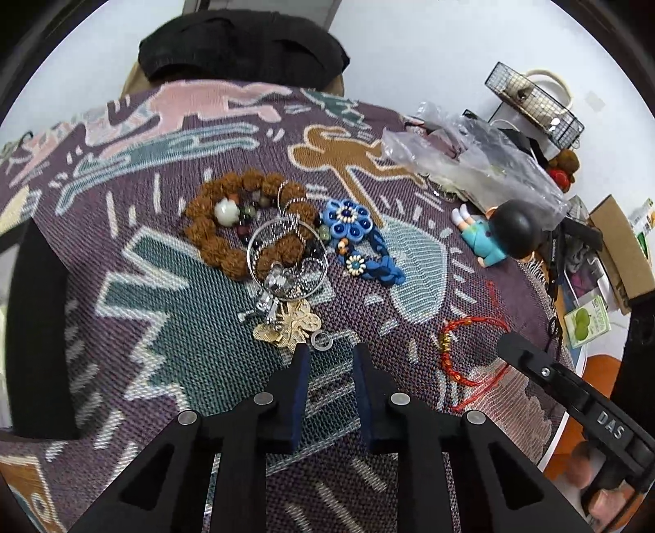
distance from camera to the surface at [231, 429], in mm? No need to be exact.
Answer:
61 millimetres
The surface at [462, 266] vs the surface at [233, 366], which is nearer the lens?
Answer:
the surface at [233, 366]
So how far away from us is the surface at [380, 269] in this picture, in mm? No need to be exact.
Answer:
171 millimetres
